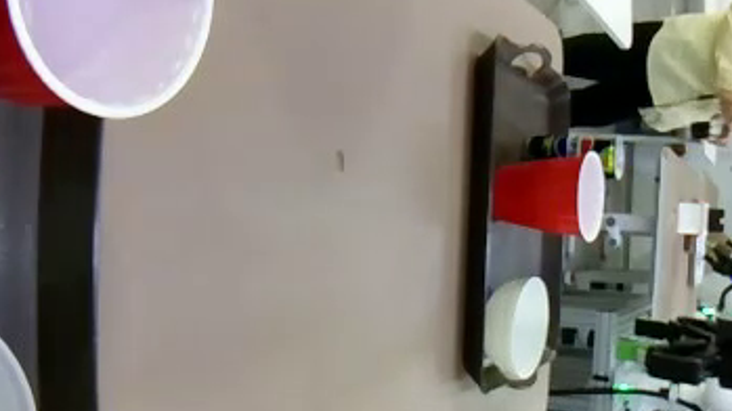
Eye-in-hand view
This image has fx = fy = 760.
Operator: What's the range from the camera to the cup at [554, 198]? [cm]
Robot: Approximately 79.6 cm.
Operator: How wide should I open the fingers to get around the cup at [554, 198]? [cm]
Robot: Approximately 7.7 cm.
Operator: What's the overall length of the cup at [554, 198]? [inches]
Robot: Approximately 5.0 in.
